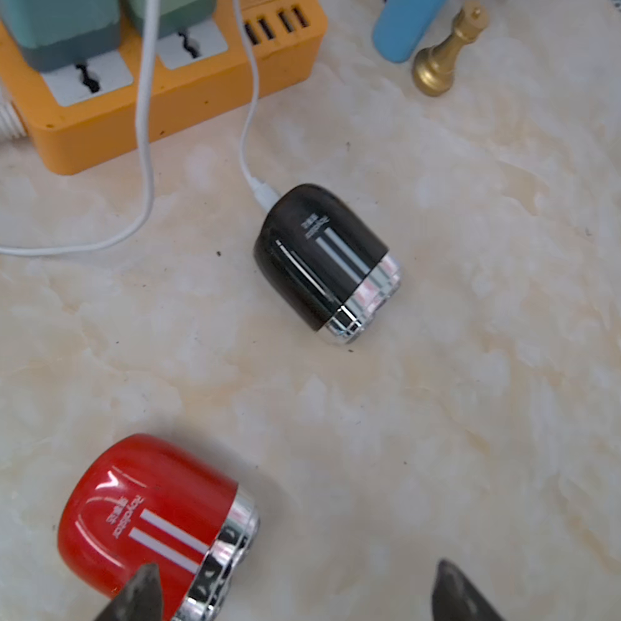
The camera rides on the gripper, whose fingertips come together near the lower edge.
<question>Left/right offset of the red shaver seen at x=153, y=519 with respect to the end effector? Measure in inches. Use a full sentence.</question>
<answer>To line the gripper up with the red shaver seen at x=153, y=519, it needs to move 2.1 in to the left.</answer>
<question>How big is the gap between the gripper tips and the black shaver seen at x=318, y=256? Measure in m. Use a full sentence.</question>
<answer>From the fingertips, the distance to the black shaver seen at x=318, y=256 comes to 0.137 m.</answer>
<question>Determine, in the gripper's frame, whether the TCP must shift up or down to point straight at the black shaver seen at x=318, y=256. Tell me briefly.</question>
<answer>The gripper should go up.</answer>
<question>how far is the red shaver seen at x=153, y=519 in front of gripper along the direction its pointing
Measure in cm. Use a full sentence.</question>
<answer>Ignoring sideways offset, the red shaver seen at x=153, y=519 is ahead of the fingertips along the gripper's axis by 5.0 cm.</answer>
